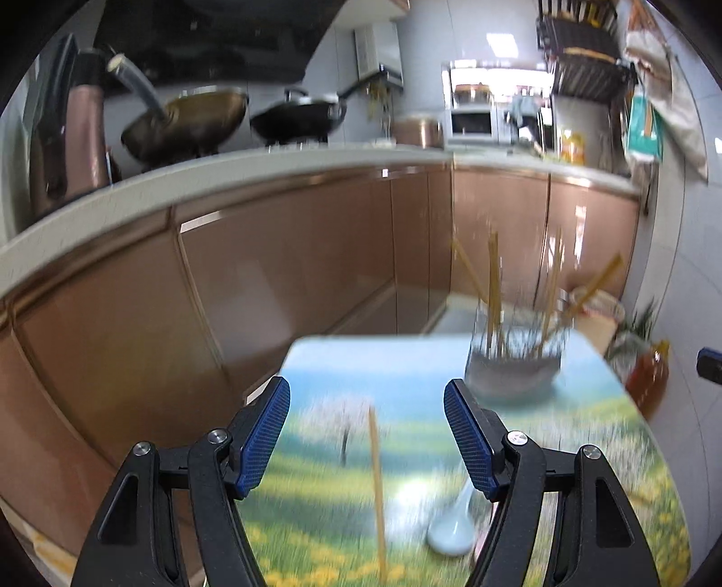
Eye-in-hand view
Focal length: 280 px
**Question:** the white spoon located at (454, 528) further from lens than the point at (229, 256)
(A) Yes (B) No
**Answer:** (B) No

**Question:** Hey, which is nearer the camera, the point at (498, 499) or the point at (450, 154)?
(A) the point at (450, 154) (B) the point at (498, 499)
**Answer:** (B) the point at (498, 499)

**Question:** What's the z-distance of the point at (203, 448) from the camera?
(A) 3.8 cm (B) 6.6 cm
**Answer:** (B) 6.6 cm

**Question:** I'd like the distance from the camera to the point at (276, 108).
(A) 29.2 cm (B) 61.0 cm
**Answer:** (B) 61.0 cm

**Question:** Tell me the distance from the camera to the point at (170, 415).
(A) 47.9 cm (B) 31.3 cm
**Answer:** (B) 31.3 cm

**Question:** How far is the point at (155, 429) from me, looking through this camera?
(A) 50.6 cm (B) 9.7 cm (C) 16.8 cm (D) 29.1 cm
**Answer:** (D) 29.1 cm

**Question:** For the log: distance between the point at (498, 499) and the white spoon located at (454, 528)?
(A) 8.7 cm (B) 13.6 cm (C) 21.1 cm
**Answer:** (C) 21.1 cm

